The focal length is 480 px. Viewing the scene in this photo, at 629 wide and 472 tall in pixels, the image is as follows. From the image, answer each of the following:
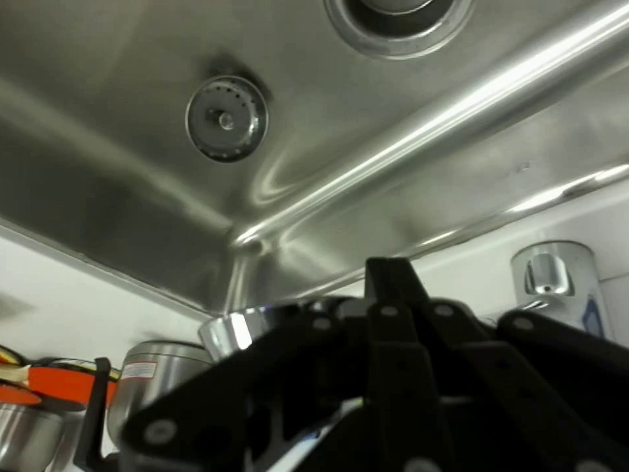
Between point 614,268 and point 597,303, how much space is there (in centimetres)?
5.1

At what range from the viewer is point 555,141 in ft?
1.220

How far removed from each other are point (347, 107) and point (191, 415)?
1.340 ft

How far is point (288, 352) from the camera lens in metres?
0.108

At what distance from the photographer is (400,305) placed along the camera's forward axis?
132mm

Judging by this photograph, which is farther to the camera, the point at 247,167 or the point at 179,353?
the point at 179,353

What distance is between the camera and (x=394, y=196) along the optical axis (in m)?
0.479

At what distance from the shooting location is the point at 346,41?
40.9 centimetres

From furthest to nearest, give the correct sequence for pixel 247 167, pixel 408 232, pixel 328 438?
pixel 247 167
pixel 408 232
pixel 328 438

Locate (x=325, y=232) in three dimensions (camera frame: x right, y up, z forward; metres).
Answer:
(0.012, 0.004, 0.548)

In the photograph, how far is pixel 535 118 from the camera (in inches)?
15.05

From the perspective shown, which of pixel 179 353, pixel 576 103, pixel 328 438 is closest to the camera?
pixel 328 438

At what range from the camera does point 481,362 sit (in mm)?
99

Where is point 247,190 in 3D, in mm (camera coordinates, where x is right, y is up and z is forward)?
(-80, 54, 572)

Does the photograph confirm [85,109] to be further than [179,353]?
No

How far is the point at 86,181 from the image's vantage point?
52.4 centimetres

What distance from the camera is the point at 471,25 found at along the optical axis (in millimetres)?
384

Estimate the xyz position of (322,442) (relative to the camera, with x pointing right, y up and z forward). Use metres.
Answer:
(0.001, -0.037, 0.087)

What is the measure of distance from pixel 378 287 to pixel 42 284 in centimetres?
52.3

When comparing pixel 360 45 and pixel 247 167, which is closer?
pixel 360 45

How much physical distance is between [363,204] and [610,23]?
0.830ft

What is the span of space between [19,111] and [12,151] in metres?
0.041

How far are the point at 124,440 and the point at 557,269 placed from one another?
0.349 meters
